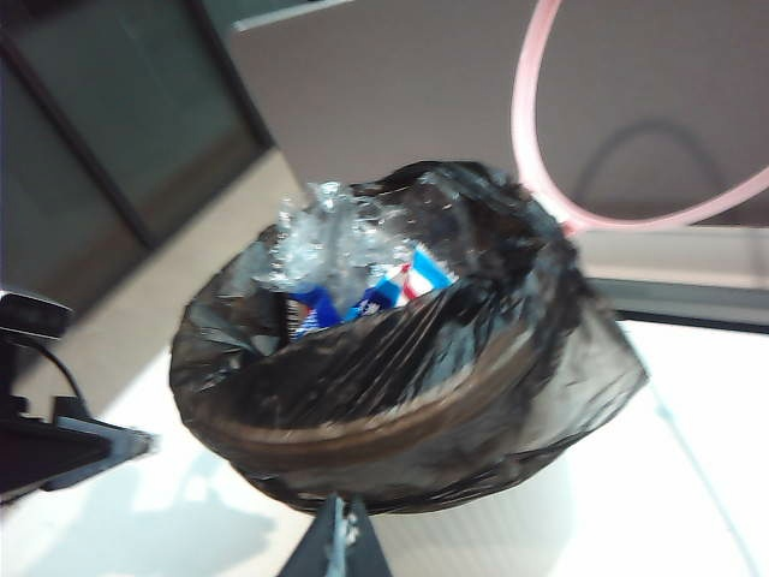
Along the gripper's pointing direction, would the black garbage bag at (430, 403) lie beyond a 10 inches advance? no
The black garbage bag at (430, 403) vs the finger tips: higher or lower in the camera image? higher
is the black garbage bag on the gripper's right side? yes
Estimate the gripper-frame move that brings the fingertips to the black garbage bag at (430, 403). 0.9 inches right, then 3.5 inches down, then 4.7 inches forward
